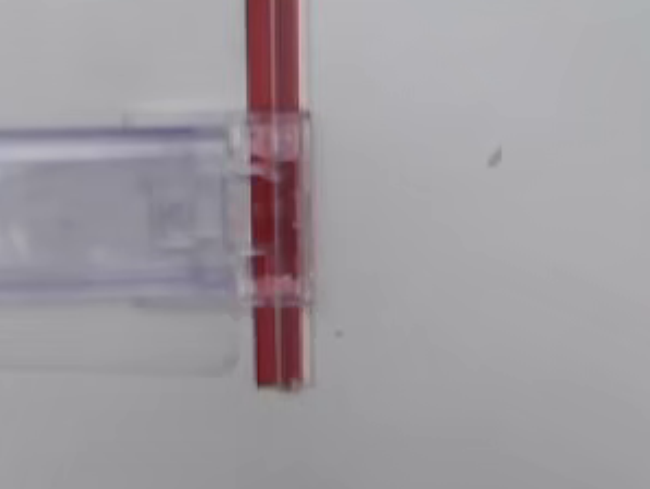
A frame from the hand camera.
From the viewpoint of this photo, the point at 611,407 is 234 millimeters away.
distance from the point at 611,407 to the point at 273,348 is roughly 74 millimeters
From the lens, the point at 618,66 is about 218 millimeters away.
